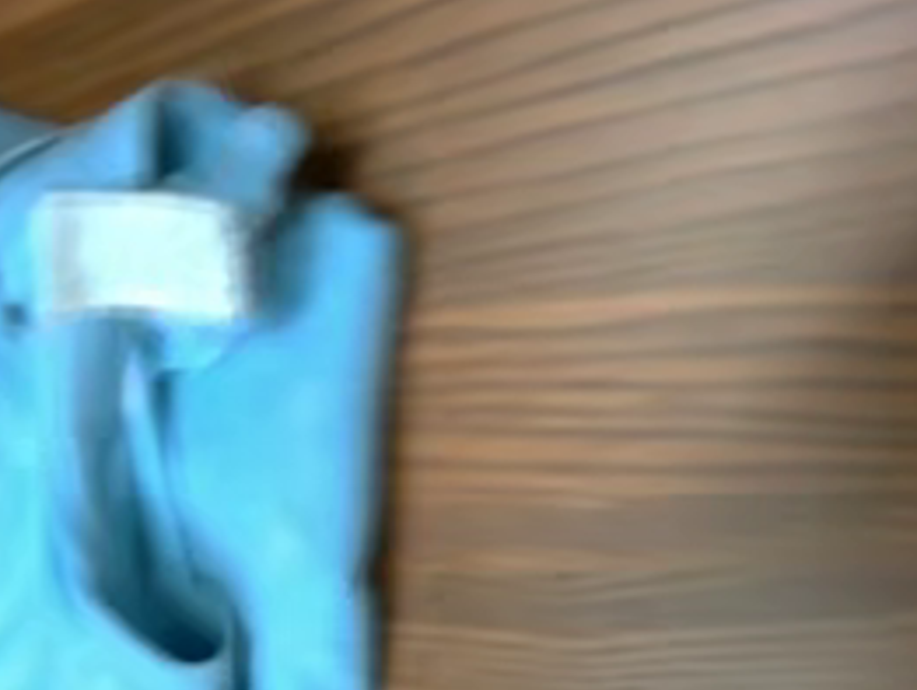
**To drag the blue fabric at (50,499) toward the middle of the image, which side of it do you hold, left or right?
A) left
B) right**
B

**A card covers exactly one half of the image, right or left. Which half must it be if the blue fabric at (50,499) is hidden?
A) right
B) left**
B

